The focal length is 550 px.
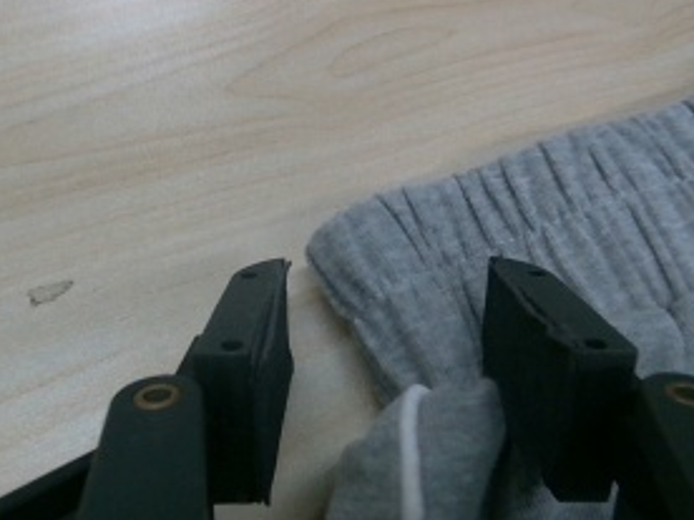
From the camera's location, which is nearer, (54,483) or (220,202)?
(54,483)

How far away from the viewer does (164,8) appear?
14.1 cm

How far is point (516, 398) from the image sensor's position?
0.267 ft

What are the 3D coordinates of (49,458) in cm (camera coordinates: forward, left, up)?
(10.0, 5.5, -3.7)

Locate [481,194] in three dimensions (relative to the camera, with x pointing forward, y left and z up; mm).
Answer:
(110, -27, 13)

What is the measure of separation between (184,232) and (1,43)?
6.8cm

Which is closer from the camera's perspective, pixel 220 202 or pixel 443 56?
pixel 220 202

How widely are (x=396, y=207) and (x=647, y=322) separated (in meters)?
0.049

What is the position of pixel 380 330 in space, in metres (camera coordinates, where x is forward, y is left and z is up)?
(0.095, -0.006, -0.012)

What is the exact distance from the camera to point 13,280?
0.365 ft

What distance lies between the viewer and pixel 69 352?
0.353 ft

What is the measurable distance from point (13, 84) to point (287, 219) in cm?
7.3

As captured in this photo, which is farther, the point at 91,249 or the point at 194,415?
the point at 91,249

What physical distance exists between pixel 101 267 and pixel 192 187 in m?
0.026

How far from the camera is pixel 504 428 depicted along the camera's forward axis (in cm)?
8.4

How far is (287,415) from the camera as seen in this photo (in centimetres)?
10.8

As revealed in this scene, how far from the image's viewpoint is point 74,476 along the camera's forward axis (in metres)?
0.064

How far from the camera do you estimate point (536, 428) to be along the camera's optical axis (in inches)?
2.94

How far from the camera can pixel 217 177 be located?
12.5cm

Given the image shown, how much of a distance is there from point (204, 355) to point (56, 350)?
0.055 metres

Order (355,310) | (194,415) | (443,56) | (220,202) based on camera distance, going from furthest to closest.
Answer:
(443,56) > (220,202) > (355,310) > (194,415)

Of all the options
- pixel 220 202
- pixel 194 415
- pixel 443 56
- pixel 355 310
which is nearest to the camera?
pixel 194 415

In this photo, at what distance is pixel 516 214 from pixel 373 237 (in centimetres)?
3.0
